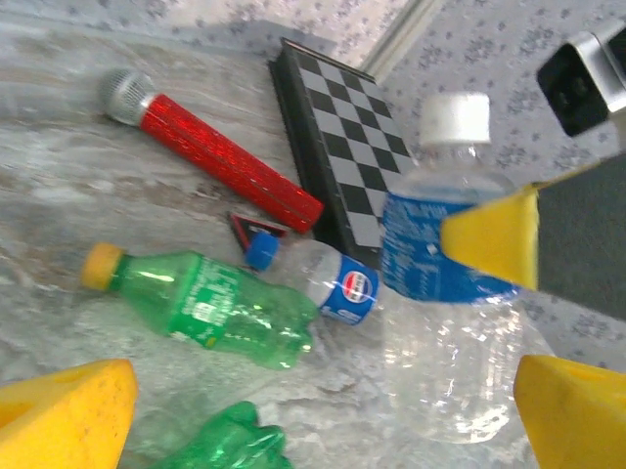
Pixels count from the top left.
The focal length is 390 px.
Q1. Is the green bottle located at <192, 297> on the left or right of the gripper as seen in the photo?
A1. To line up with the green bottle located at <192, 297>, the gripper must shift left.

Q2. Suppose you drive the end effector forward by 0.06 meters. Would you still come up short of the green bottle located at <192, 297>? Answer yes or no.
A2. yes

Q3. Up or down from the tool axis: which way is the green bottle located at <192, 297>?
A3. To aim directly at the green bottle located at <192, 297>, the end effector must shift, in its own frame, down.

